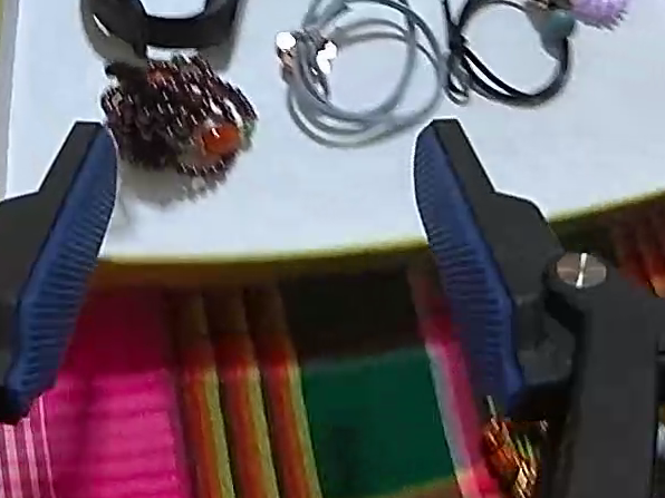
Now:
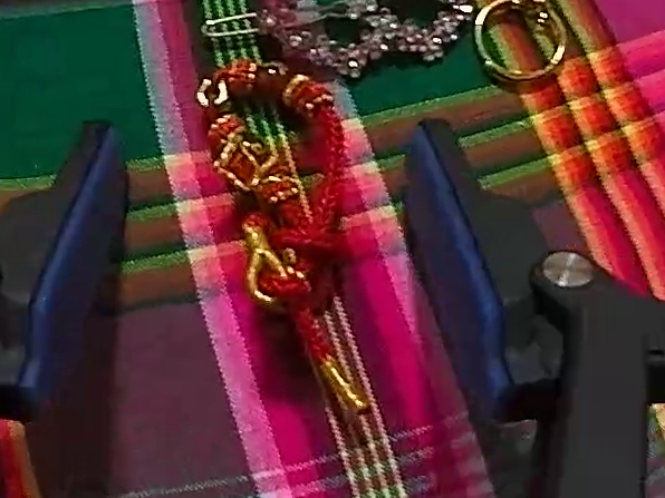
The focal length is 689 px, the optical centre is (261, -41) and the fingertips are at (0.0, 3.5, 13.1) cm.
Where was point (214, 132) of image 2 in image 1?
[497, 458]
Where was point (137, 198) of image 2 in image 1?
out of view
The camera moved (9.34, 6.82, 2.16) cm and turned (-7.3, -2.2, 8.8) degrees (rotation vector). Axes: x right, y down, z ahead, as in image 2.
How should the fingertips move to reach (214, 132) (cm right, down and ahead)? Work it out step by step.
Same point in image 1: (497, 458)
Lens distortion: too large to triangulate
Depth by eye ≈ 12.8 cm
Right of the camera = (x - centre x) * depth / focal length = (214 - 261) * 12.8 / 689 = -0.9 cm
Down from the camera = (y - centre y) * depth / focal length = (132 - (-41)) * 12.8 / 689 = 3.2 cm
From the fingertips = (right, down, depth) - fingertips = (-0.9, 3.2, 12.8) - (0.0, 3.5, 13.1) = (-0.9, -0.3, -0.3) cm
If I closed now, would that point be between the fingertips? yes
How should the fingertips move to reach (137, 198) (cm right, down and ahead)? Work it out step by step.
Same point in image 1: out of view, so can't triangulate
Depth by eye ≈ 12.2 cm
Right of the camera ≈ -2.3 cm
Down from the camera ≈ 4.5 cm
From the fingertips = (right, down, depth) - fingertips = (-2.3, 4.5, 12.2) - (0.0, 3.5, 13.1) = (-2.3, 1.0, -0.9) cm
If I closed now, would that point be between the fingertips? maybe
